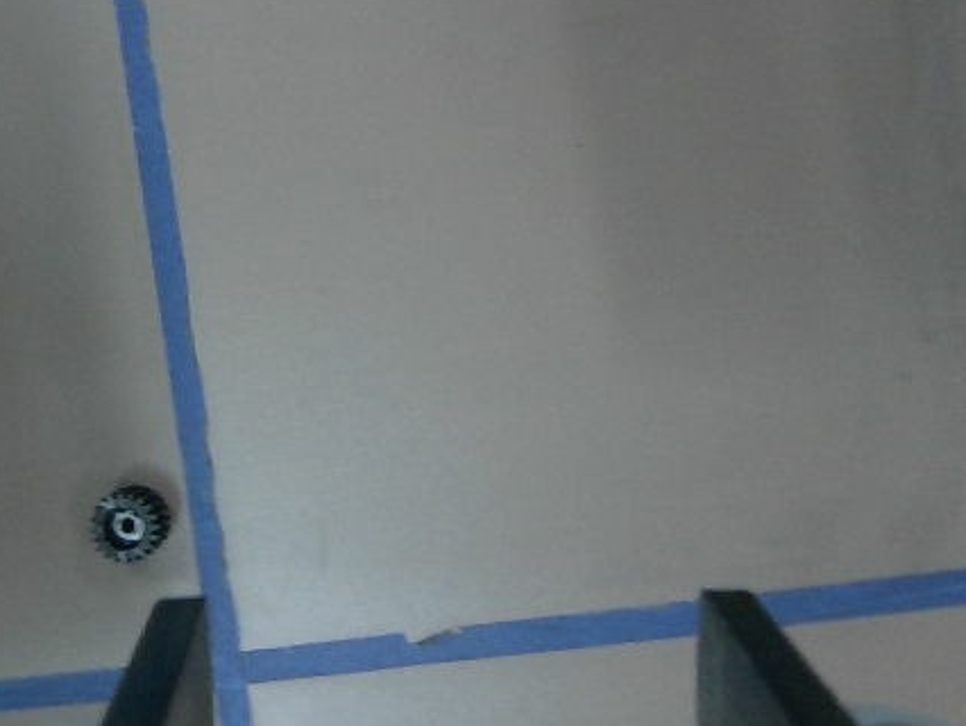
left or right of the gripper, the small dark bearing gear at pixel <132, 513>?
In this image, the small dark bearing gear at pixel <132, 513> sits on the gripper's left.

In the approach direction, what's the distance between the fingertips and the small dark bearing gear at pixel <132, 513> in meters?
The fingertips would come level with the small dark bearing gear at pixel <132, 513> after a forward move of 0.151 metres.

